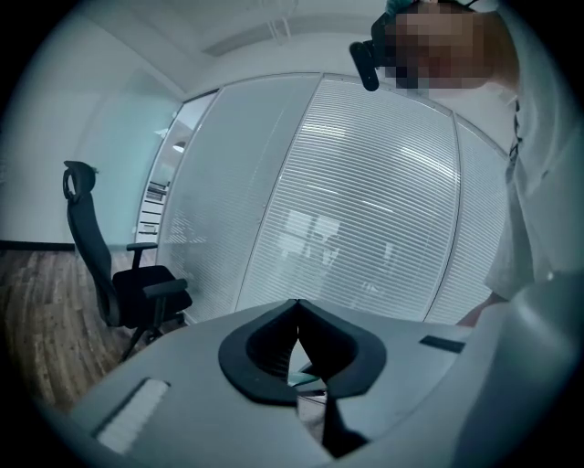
the surface at <310, 187> camera depth (centimetres) = 74.3
nearer of the surface at <223, 158> and the surface at <410, 198> = surface at <410, 198>
measured depth of the surface at <232, 188> (centimetres) = 88.5
the surface at <186, 166> camera depth (centimetres) = 105.7
further back: the surface at <265, 131> or the surface at <190, 213> = surface at <190, 213>
the surface at <310, 187> to the surface at <190, 213> straight line (centimetres) = 99.5
